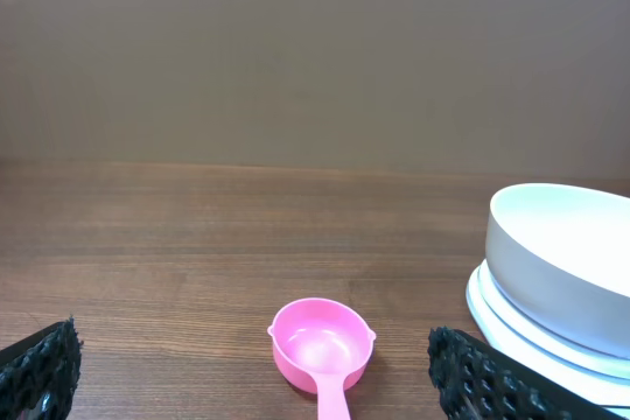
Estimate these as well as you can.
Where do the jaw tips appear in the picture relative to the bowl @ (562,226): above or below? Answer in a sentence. The jaw tips appear below the bowl @ (562,226) in the picture.
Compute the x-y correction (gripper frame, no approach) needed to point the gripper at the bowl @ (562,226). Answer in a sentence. The in-plane displacement from the gripper axis to the bowl @ (562,226) amounts to 280 mm right and 96 mm down.
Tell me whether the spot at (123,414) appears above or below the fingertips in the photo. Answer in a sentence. In the photo, the spot at (123,414) is below the fingertips.
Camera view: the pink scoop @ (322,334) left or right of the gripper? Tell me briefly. Right for the pink scoop @ (322,334).
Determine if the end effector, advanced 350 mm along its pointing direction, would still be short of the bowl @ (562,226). no
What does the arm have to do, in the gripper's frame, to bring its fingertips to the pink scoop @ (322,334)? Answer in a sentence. The gripper should go 48 mm right, 154 mm down and 163 mm forward.
